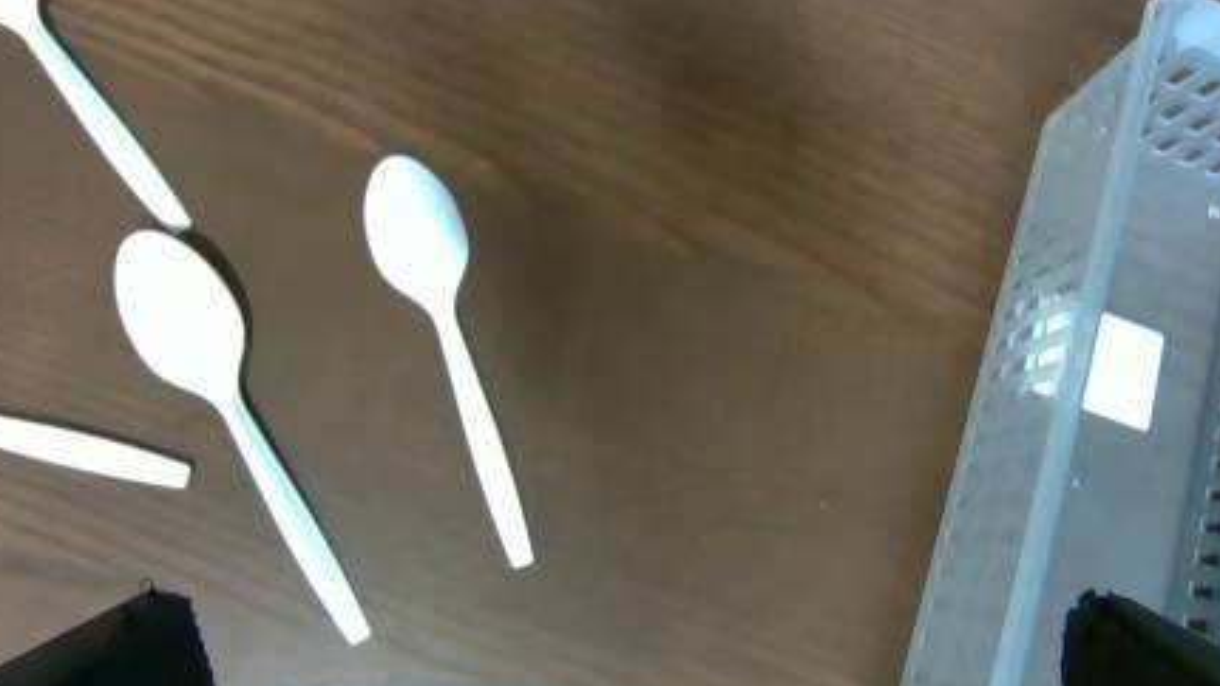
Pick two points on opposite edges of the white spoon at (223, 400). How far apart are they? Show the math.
Physical size: about 16.0 cm
Endpoints: (140, 234), (332, 619)
Size in the image = sqrt((332 - 140)^2 + (619 - 234)^2) = 430 px
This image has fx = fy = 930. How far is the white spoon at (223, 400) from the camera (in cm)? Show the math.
Distance from the camera = focal length * physical size / size in the image = 930 * 16.0 / 430 = 34.6 cm
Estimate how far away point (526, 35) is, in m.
0.391
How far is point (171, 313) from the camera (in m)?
0.341
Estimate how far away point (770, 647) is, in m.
0.354
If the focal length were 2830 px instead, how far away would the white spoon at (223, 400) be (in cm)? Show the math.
Distance from the camera = focal length * physical size / size in the image = 2830 * 16.0 / 430 = 105.3 cm
